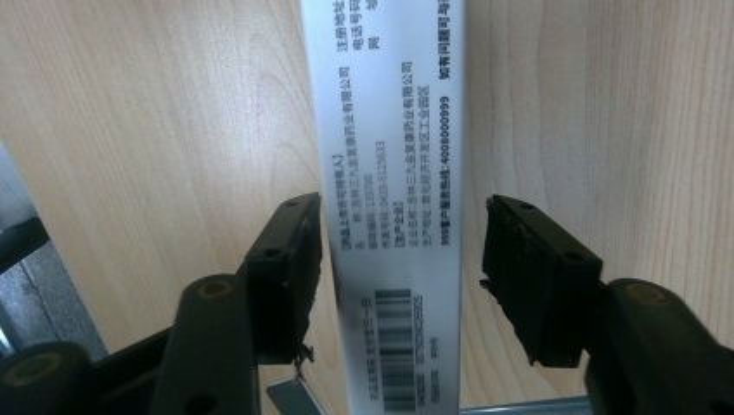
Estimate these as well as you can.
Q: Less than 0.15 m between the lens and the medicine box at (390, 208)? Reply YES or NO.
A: YES
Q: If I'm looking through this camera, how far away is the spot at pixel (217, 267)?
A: 0.189 m
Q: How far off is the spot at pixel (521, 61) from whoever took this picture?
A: 0.153 m
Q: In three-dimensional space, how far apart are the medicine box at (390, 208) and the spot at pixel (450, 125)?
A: 0.021 m
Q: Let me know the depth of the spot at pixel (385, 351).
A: 0.095 m
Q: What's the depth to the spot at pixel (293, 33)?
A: 0.150 m
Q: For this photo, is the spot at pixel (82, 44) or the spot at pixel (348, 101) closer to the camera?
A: the spot at pixel (348, 101)
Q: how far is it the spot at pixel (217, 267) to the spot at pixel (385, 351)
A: 0.124 m
